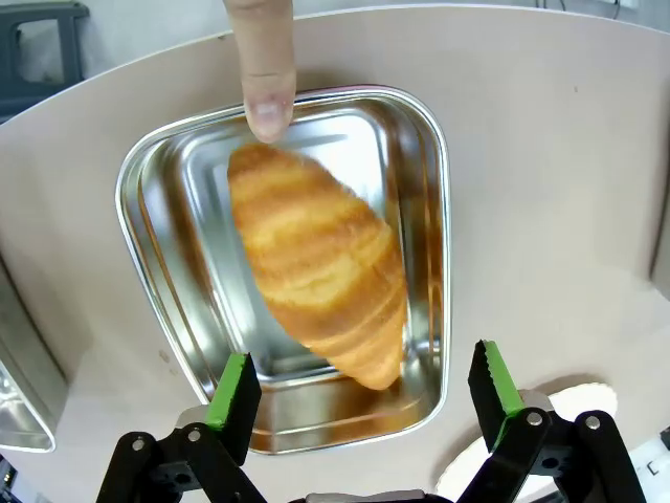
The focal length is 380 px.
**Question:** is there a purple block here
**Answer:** No

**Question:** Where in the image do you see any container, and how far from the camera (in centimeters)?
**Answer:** (424,157), 15.0 centimetres

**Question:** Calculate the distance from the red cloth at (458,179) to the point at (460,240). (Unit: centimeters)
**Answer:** Not found

